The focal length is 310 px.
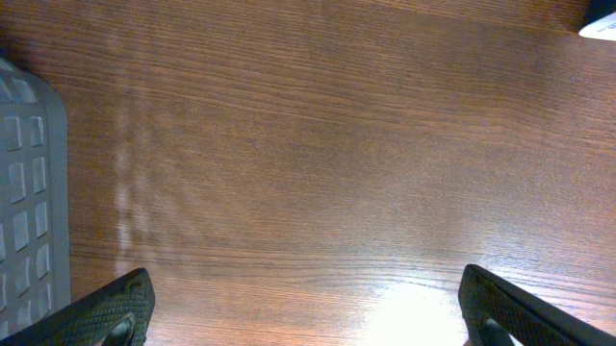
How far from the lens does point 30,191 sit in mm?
229

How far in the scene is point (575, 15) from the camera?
0.920ft

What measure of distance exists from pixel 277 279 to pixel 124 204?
0.167 meters

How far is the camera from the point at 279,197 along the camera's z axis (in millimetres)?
304

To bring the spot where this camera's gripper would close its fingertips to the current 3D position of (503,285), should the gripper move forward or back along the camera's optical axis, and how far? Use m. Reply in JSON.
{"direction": "back", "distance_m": 0.018}

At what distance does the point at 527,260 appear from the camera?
33.1 centimetres

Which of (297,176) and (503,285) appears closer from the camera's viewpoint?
(503,285)

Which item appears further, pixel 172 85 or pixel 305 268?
pixel 305 268

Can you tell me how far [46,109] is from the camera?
0.249 metres

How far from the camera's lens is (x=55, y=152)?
26.4cm

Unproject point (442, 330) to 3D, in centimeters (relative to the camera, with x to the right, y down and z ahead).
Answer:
(14.8, 17.4, 34.5)

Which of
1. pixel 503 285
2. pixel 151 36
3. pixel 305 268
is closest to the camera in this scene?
pixel 503 285

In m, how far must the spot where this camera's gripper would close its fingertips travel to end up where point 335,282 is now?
0.246

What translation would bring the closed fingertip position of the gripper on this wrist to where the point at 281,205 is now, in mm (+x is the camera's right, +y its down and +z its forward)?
(-26, -3, 211)

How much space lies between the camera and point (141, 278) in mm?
90

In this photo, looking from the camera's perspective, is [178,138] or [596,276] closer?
[178,138]

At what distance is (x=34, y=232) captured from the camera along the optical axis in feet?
0.775

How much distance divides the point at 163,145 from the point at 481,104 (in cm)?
30.1

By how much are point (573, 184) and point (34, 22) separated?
1.713 feet

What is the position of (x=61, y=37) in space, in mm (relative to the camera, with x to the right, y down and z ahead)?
(-212, -117, 265)

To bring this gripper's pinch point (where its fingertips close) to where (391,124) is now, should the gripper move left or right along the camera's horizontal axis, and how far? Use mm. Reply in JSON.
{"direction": "right", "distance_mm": 78}

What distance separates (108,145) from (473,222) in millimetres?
363

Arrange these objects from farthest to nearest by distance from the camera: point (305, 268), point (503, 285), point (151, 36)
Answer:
1. point (305, 268)
2. point (151, 36)
3. point (503, 285)

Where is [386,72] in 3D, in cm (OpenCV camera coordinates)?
(7.0, -9.2, 28.4)

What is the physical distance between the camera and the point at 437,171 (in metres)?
0.306

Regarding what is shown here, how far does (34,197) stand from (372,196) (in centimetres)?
28.1

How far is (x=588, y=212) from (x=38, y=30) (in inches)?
21.59
